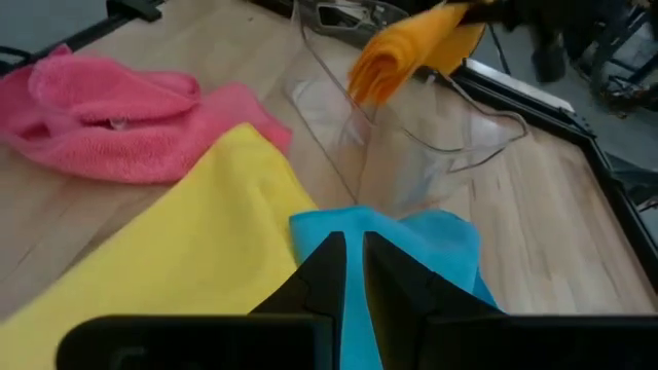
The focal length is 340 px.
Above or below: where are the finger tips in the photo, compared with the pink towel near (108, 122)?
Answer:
Below
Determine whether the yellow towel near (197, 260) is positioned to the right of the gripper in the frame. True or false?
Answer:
False
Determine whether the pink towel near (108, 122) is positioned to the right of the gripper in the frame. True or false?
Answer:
False
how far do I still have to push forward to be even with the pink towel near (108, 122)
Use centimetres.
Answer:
~18.7cm
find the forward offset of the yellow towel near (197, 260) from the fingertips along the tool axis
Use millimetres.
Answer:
~103mm
